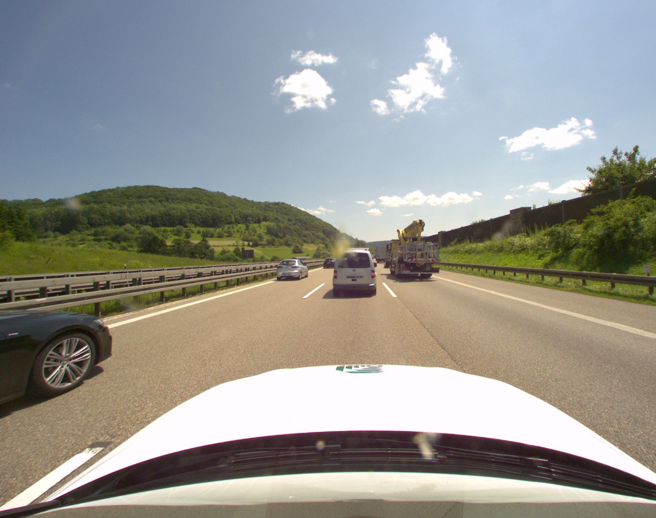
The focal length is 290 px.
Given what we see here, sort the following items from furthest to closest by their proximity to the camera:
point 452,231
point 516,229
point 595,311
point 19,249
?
point 452,231 > point 19,249 > point 516,229 > point 595,311

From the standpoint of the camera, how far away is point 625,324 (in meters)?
5.40

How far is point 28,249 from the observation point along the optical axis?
32.5 metres

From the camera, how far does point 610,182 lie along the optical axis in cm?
1868

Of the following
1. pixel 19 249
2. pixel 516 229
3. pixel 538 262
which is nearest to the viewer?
pixel 538 262

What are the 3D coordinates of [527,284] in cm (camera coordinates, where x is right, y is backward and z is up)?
(986, -1336, -123)

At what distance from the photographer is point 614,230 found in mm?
12646

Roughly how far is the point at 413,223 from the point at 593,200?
13.4 metres

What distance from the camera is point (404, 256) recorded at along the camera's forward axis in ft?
63.7

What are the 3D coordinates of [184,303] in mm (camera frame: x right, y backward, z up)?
(-4893, -10551, -1533)

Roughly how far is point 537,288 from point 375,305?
806cm

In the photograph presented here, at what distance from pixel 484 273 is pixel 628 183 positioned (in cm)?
1120

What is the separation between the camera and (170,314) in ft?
27.8

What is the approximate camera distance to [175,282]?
14.3 metres

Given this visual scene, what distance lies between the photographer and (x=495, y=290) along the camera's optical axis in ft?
37.6

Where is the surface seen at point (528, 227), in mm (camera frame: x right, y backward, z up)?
(19501, -26262, 3059)

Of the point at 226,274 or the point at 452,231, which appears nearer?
the point at 226,274

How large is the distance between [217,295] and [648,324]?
43.3 ft

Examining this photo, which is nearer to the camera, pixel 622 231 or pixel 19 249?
pixel 622 231

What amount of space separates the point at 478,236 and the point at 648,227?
2586 cm

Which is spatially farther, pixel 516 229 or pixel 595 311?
pixel 516 229

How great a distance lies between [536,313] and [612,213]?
1192 cm

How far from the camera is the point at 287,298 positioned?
11109 mm
